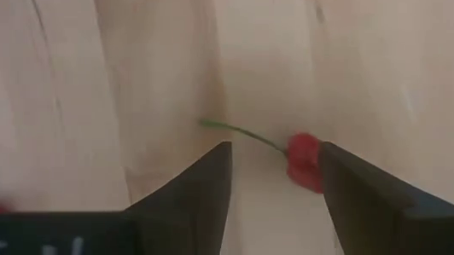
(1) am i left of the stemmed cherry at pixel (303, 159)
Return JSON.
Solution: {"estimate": true}
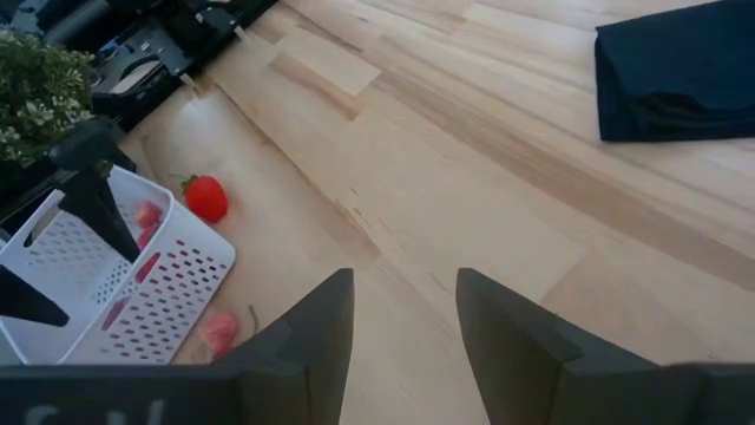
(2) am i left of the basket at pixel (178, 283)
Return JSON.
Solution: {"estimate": false}
